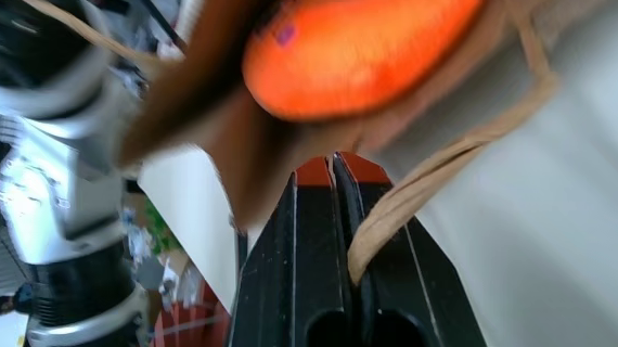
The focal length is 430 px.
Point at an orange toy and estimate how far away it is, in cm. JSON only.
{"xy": [353, 39], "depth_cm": 16.0}
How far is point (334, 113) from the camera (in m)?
0.173
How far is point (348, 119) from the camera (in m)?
0.181
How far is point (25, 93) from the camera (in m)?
0.183
